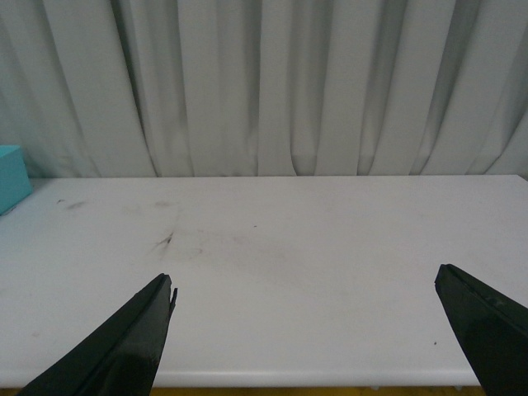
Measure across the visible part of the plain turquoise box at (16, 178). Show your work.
Physical size ≈ 11.1 cm
Edges: (16, 146), (16, 204)
Size in pixels = 204 - 146 = 58 px
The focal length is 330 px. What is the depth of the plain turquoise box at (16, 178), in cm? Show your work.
Depth = focal length × physical size / size in pixels = 330 × 11.1 / 58 = 63.2 cm
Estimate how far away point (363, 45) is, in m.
0.55
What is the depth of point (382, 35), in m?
0.55
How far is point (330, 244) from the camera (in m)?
0.54
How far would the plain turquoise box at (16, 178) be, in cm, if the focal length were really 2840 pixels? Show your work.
Depth = focal length × physical size / size in pixels = 2840 × 11.1 / 58 = 543.5 cm
